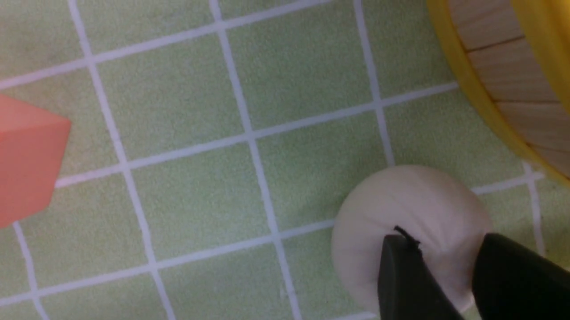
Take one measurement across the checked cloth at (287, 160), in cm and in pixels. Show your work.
True size ≈ 17.1 cm
Edge pixels: (62, 160), (521, 160)
Size in pixels = 521 − 62 = 459 px
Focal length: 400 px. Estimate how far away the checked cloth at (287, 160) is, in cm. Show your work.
Depth = focal length × true size ÷ size in pixels = 400 × 17.1 ÷ 459 = 14.9 cm
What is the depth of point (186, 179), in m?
0.153
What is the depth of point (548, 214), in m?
0.151
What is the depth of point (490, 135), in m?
0.147
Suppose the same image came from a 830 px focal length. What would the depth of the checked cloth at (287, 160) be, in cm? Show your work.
Depth = focal length × true size ÷ size in pixels = 830 × 17.1 ÷ 459 = 30.9 cm
